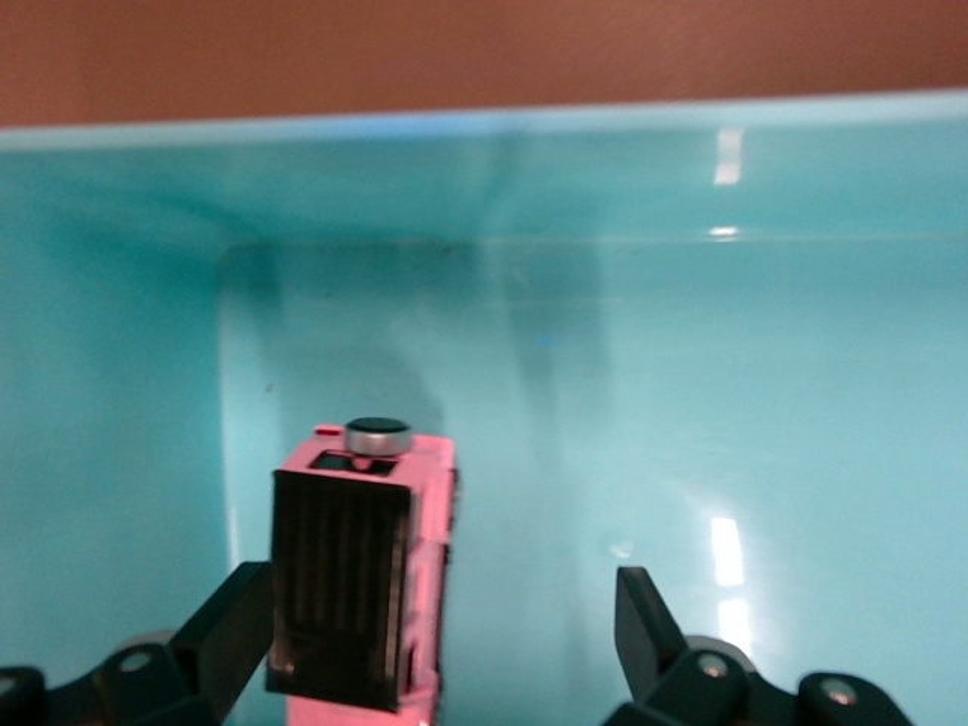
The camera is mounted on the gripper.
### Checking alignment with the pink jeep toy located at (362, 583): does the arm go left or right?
left

